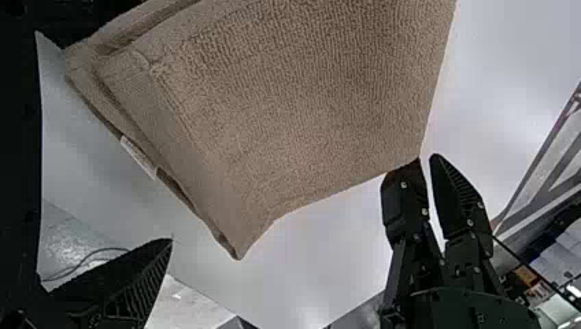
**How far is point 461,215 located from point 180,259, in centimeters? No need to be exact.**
25 cm

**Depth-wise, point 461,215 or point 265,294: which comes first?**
Point 461,215

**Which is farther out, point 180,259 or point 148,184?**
Point 180,259

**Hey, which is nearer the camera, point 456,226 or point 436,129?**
Point 456,226

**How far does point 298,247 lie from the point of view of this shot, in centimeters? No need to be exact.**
36 cm

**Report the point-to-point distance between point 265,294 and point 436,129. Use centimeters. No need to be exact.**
30 cm

